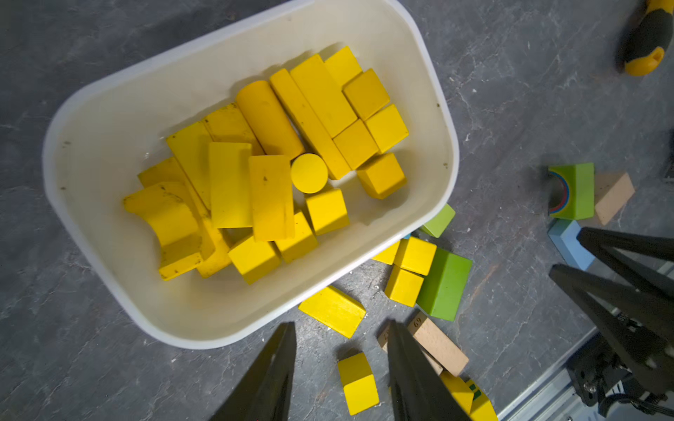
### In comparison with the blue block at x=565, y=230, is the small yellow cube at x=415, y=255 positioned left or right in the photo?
Left

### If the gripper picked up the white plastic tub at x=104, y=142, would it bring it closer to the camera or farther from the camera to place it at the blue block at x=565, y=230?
Farther

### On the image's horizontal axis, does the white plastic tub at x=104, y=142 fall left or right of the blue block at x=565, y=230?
Left

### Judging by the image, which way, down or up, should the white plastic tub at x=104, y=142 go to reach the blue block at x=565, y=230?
Down

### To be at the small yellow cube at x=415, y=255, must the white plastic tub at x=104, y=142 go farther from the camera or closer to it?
Farther

